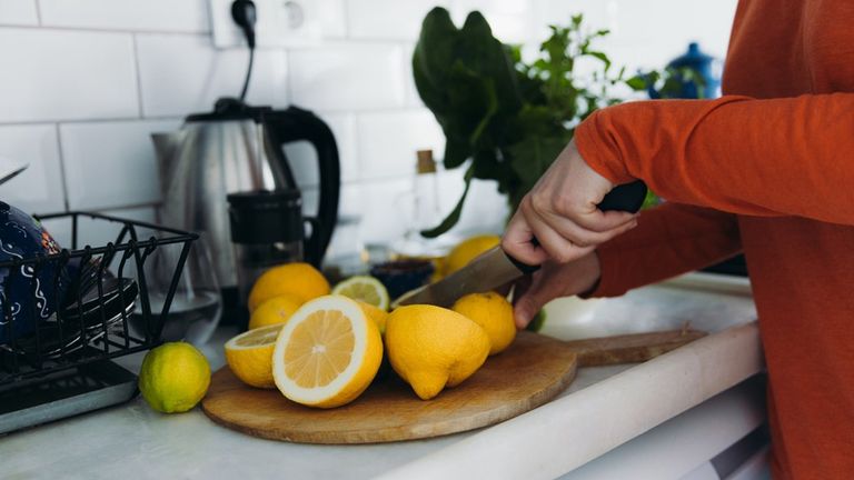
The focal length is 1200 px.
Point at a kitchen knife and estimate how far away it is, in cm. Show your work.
Position in the image: (506, 265)
Opposite edges: (399, 305), (644, 191)
Apparent size = √((644 - 399)² + (305 - 191)²) = 270 px
True size ≈ 23.6 cm
Distance from the camera = focal length × true size / apparent size = 1200 × 23.6 / 270 = 104.9 cm
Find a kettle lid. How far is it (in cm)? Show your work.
Position in the image: (230, 111)
Opposite edges: (187, 116), (271, 109)
Apparent size = √((271 - 187)² + (116 - 109)²) = 84 px
True size ≈ 8.6 cm
Distance from the camera = focal length × true size / apparent size = 1200 × 8.6 / 84 = 122.9 cm
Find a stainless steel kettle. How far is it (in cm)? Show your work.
Position in the image: (241, 168)
Opposite edges: (161, 179), (339, 166)
Apparent size = √((339 - 161)² + (179 - 166)²) = 178 px
True size ≈ 18.0 cm
Distance from the camera = focal length × true size / apparent size = 1200 × 18.0 / 178 = 121.3 cm
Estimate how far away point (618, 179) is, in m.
0.94
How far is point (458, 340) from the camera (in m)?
0.93
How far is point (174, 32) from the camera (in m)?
1.26
